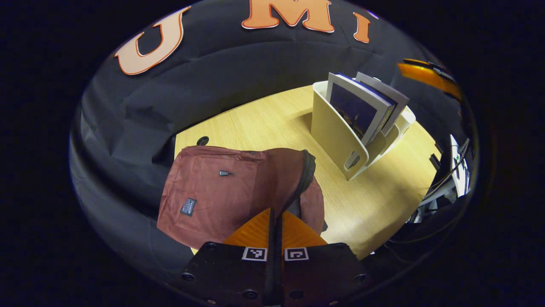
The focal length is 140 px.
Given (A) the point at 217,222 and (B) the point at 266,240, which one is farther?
(A) the point at 217,222

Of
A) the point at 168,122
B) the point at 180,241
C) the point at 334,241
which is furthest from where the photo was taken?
the point at 168,122

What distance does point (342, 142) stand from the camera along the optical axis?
29.8cm

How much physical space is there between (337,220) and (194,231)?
0.341m

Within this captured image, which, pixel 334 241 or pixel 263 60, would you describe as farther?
pixel 263 60

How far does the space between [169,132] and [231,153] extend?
430 millimetres

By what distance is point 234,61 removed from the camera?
13.44 inches

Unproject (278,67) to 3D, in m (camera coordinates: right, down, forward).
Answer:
(0.025, -0.388, 0.423)

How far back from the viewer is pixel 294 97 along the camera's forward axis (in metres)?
0.584

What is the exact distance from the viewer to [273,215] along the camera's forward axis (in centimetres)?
12.5

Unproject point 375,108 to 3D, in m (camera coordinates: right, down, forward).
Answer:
(0.194, -0.100, 0.189)

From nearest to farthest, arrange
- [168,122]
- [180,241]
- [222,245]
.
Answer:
[222,245], [180,241], [168,122]

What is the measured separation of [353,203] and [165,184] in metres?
0.502

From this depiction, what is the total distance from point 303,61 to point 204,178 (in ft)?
1.941

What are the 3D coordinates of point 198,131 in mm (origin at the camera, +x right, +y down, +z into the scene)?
(-329, -124, 535)

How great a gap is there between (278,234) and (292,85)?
668 mm

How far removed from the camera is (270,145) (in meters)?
0.439

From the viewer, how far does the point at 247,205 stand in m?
0.281

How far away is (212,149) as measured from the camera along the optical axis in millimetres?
329

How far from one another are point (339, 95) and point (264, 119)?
319 millimetres

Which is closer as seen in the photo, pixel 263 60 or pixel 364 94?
pixel 364 94

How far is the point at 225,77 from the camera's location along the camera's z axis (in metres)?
0.394

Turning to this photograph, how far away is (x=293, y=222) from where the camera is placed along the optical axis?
0.357 ft
